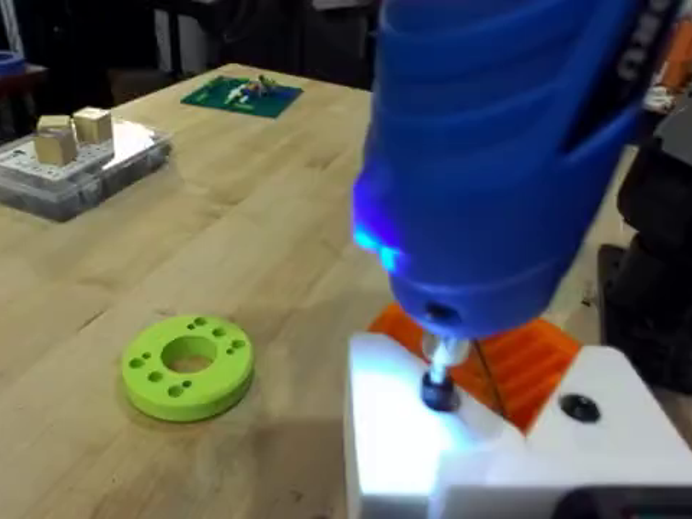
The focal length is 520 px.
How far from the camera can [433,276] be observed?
96mm

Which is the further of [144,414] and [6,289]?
[6,289]

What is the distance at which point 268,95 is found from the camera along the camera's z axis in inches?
34.38

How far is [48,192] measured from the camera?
50.3cm

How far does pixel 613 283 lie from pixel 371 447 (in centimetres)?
45.5

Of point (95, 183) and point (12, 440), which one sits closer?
point (12, 440)

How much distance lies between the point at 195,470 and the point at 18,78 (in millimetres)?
1278

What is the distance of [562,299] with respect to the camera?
1.604 ft

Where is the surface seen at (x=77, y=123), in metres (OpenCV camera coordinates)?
(-0.285, -0.145, 0.548)

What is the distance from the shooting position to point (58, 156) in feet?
1.689

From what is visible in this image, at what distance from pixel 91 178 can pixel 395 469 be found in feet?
1.753

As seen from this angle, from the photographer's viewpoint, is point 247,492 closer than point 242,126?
Yes

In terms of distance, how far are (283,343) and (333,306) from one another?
0.061m

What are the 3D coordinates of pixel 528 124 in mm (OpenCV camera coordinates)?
(26, -19, 77)

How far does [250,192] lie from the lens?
59.6cm

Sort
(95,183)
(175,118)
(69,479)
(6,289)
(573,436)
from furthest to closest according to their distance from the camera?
(175,118) → (95,183) → (6,289) → (69,479) → (573,436)

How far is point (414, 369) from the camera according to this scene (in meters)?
0.097

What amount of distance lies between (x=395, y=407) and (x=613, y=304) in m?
0.437

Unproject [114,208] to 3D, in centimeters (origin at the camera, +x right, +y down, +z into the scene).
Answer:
(-24.1, -5.3, 53.8)

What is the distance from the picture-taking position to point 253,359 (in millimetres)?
380

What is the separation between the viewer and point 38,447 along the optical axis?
306 mm

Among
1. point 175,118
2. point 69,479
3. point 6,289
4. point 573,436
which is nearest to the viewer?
point 573,436

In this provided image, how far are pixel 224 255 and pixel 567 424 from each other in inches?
17.21
